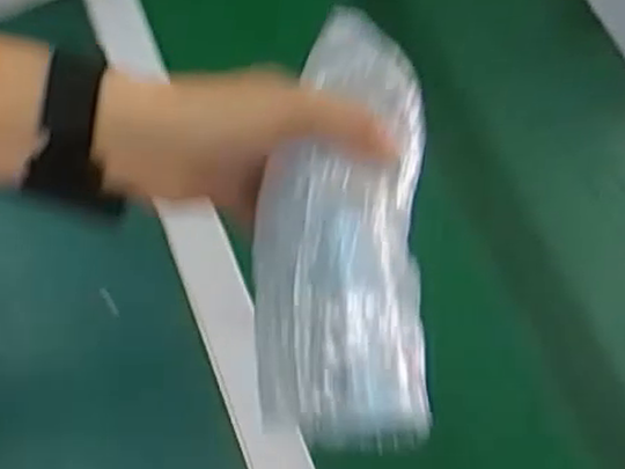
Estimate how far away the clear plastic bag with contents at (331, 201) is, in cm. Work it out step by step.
Edges: (334, 7), (345, 450)
True size ≈ 19.9 cm
Size in pixels = √((345 − 334)² + (450 − 7)²) = 443 px
Focal length ≈ 840 px
Distance = focal length × true size ÷ size in pixels = 840 × 19.9 ÷ 443 = 37.7 cm
